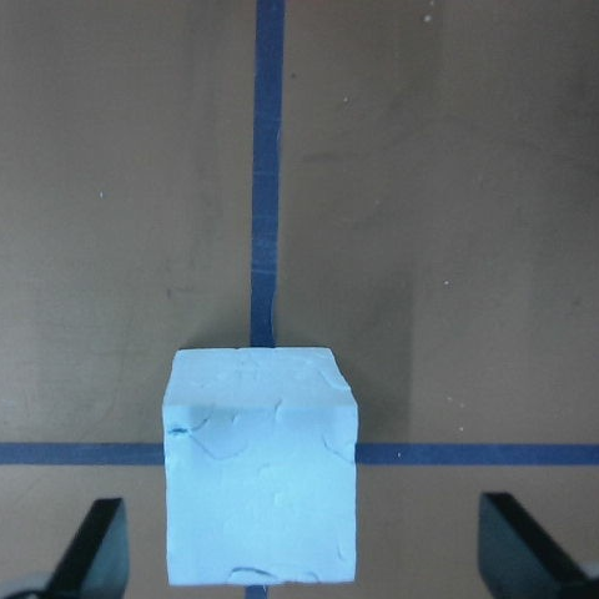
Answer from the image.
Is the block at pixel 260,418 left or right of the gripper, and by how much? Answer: 0.011 meters to the left.
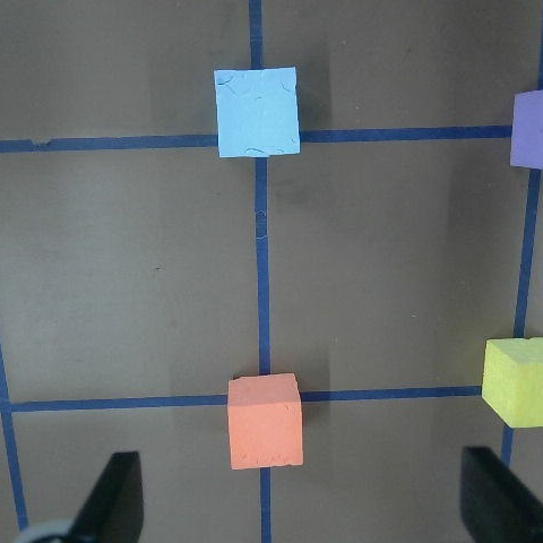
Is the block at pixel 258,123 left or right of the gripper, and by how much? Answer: 0.015 meters to the left.
